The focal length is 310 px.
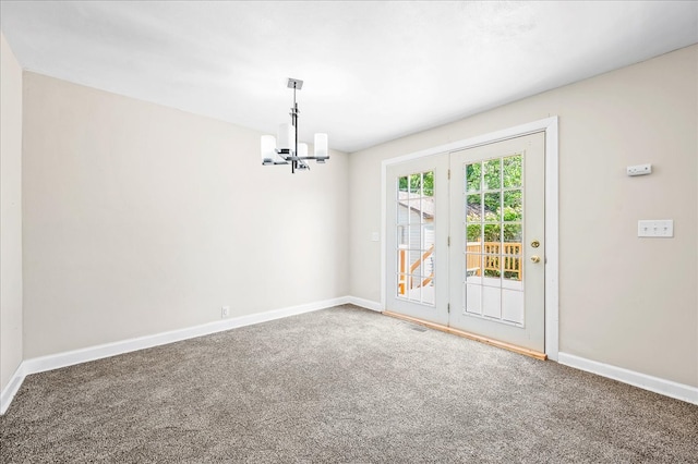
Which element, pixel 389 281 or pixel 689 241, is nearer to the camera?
pixel 689 241

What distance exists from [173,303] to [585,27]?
14.0 feet

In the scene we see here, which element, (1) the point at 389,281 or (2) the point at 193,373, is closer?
(2) the point at 193,373

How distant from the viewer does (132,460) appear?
162 centimetres

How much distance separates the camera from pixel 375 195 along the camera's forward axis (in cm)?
476

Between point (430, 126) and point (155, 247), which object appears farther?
point (430, 126)

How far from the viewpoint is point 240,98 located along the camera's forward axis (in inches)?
122

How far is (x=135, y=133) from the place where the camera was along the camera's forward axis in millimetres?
3125

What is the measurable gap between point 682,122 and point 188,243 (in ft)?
14.7

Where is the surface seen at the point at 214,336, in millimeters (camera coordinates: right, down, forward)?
(-1538, 1189, 3545)

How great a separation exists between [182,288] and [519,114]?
400 centimetres

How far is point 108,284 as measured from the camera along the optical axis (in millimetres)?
2971

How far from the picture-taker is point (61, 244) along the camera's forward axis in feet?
8.99

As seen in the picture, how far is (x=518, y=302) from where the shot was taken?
125 inches

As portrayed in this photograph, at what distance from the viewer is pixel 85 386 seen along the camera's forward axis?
94.5 inches

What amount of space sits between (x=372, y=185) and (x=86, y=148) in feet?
11.2

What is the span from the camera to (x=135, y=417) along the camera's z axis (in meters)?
1.99

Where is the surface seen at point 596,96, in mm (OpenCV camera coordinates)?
(2107, -1158, 2648)

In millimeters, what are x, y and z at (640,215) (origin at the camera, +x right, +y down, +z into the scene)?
(2269, -131, 2414)

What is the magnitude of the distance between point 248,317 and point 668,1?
14.8 ft

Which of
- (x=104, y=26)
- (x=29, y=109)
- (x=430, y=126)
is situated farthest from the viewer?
(x=430, y=126)

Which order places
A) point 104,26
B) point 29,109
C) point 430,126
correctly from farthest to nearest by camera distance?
point 430,126, point 29,109, point 104,26

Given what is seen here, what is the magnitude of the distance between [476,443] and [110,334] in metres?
3.26
